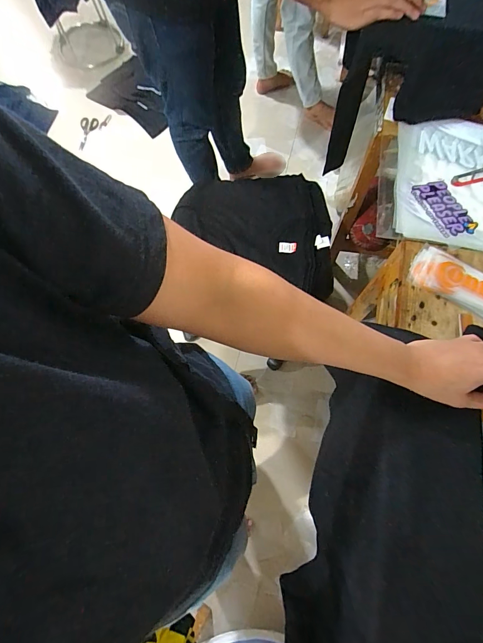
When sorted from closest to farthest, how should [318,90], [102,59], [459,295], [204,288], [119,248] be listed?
[119,248]
[204,288]
[459,295]
[318,90]
[102,59]

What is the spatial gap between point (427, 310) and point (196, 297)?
0.478 meters

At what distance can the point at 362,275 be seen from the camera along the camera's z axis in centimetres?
142.3

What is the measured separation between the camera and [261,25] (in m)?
1.527

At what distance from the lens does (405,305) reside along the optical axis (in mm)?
567

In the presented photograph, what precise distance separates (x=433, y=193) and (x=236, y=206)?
0.618m

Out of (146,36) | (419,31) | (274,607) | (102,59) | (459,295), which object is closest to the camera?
(459,295)

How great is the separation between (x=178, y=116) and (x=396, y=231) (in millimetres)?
817

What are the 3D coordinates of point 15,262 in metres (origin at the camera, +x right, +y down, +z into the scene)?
(-0.108, -0.028, 0.164)

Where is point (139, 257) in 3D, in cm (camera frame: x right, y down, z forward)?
(-6.2, -3.9, 20.7)

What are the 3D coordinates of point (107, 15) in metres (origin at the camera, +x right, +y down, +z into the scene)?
(-0.721, -1.655, 1.892)

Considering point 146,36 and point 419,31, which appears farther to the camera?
point 146,36

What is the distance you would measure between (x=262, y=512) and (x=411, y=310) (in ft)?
3.131

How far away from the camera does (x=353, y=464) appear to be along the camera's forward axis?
471 millimetres

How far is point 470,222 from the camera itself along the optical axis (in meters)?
0.603

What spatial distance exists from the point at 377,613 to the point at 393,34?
38.32 inches

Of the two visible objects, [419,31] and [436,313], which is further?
[419,31]

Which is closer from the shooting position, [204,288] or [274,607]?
[204,288]

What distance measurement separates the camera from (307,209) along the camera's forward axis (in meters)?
1.032

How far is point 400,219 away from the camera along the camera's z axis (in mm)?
609

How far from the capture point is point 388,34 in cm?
66.7

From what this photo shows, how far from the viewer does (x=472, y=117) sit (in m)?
0.689

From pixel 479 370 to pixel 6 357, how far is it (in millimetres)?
402
